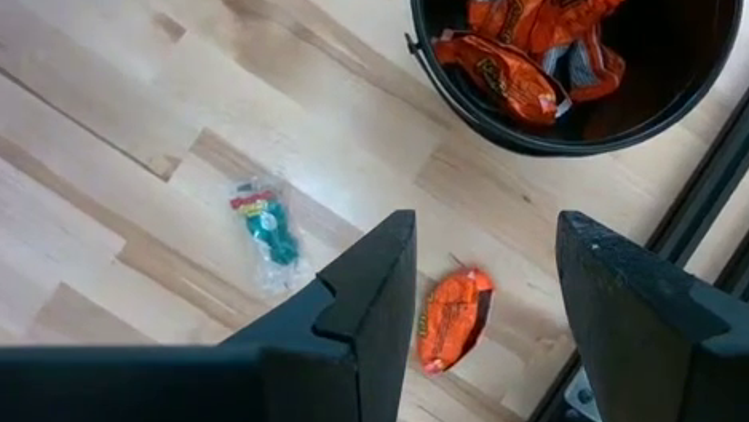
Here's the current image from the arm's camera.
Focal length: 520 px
**Give an estimate of the overall length of the orange packet.
A) 7 cm
B) 1 cm
C) 2 cm
D) 3 cm**
A

**Determine whether the orange packet is wider than 2 cm.
A) Yes
B) No**
A

**Compute the norm of the vector from the black cup at (574, 3) to the orange packet at (454, 318).
A) 4 cm
B) 6 cm
C) 11 cm
D) 20 cm**
D

**Range to the black cup?
A) 7 cm
B) 28 cm
C) 14 cm
D) 59 cm**
B

